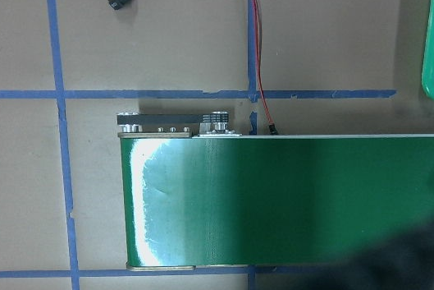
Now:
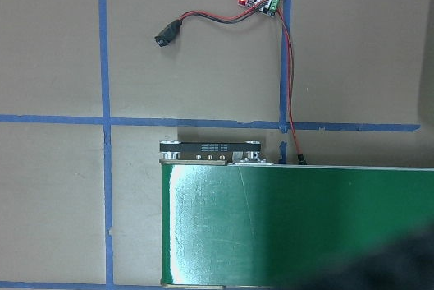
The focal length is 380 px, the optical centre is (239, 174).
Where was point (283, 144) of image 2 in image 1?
[253, 114]
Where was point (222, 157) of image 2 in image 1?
[186, 129]
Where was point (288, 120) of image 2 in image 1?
[257, 88]
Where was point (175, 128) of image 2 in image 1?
[136, 100]
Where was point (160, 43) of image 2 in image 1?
[114, 6]
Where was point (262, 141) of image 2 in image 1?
[230, 112]
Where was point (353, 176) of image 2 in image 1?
[326, 145]
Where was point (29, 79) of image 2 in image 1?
out of view
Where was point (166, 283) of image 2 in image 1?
[132, 266]
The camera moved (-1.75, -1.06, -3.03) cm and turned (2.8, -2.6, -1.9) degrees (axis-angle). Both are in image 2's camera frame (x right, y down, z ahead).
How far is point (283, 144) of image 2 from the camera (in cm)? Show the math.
In image 1: (253, 114)
Lens distortion: small
Without the rotation = (253, 114) rotated by (-2.8, 2.6, 1.9) degrees = (272, 134)
Disparity in x = 272 − 283 = -11 px
Pixels from centre = 272 − 239 = 33 px
Depth = (focal length × move right − pixels from centre × move ahead) ÷ disparity = (380 × (-1.75) − 33 × (-3.03)) ÷ (-11) = (-665 − (-99.99)) ÷ (-11) = -565.01 ÷ (-11) = 51.4 cm
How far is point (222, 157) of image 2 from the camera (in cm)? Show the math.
In image 1: (186, 129)
Lens distortion: small
Without the rotation = (186, 129) rotated by (-2.8, 2.6, 1.9) degrees = (205, 146)
Disparity in x = 205 − 222 = -17 px
Pixels from centre = 205 − 239 = -34 px
Depth = (focal length × move right − pixels from centre × move ahead) ÷ disparity = (380 × (-1.75) − (-34) × (-3.03)) ÷ (-17) = (-665 − 103.02) ÷ (-17) = -768.02 ÷ (-17) = 45.2 cm
